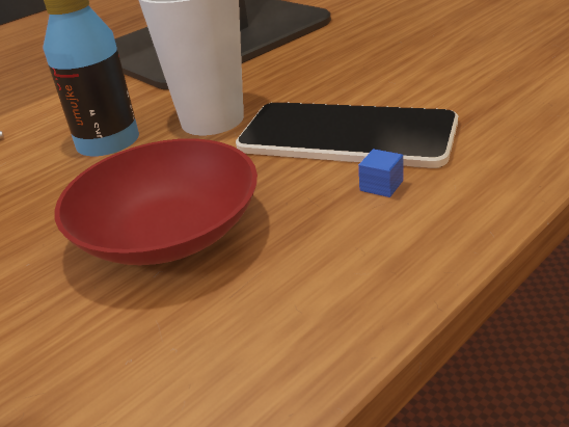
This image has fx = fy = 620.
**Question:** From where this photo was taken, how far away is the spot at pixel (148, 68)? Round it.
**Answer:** 58 cm

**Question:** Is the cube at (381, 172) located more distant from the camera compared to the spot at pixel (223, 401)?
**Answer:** yes

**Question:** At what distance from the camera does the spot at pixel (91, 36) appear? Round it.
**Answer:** 42 cm

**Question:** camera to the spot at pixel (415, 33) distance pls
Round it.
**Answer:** 60 cm

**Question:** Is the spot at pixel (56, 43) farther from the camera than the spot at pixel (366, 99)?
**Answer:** no

